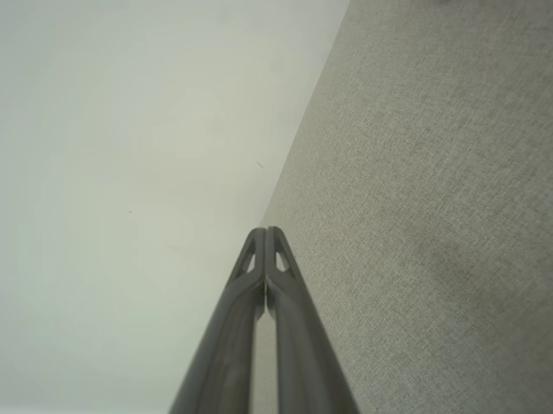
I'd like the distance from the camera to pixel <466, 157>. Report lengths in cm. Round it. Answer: I'd estimate 16 centimetres.
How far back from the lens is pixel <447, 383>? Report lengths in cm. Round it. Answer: Estimated at 13 centimetres.
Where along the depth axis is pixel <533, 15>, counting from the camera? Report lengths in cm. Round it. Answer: I'd say 14 centimetres.
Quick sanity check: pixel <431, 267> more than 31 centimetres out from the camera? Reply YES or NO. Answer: NO
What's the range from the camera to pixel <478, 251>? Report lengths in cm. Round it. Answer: Roughly 13 centimetres from the viewpoint.
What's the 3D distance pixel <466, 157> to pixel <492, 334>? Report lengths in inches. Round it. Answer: Close to 4 inches.
